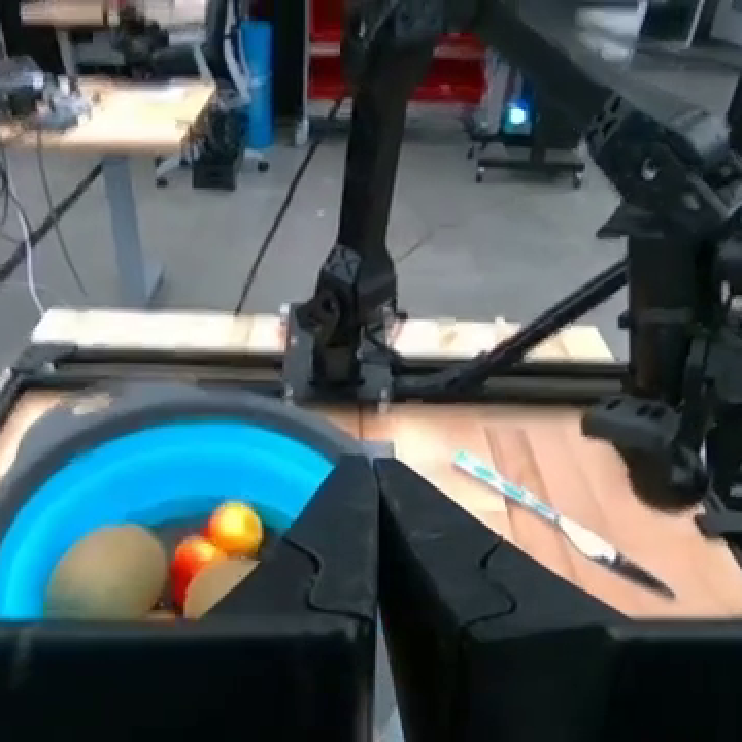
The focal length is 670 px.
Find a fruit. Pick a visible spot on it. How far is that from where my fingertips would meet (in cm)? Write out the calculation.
Where the fingertips would meet: at (374, 493), depth ≈ 11.0 cm
Fruit: at (108, 578), depth ≈ 32.0 cm
Forward = object depth - fingertip depth = 32.0 - 11.0 = 21.0 cm
Right of the fingertips ≈ -10.8 cm
Down from the fingertips ≈ 7.8 cm
Total distance = sqrt(forward^2 + right^2 + down^2) = sqrt(21.0^2 + (-10.8)^2 + 7.8^2) = 24.9 cm
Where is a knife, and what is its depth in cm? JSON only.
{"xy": [598, 549], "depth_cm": 60.5}
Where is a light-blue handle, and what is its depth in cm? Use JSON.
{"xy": [468, 464], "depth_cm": 69.2}
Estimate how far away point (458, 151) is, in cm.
437.9
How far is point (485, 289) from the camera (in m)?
2.838
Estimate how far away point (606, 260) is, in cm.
310.1
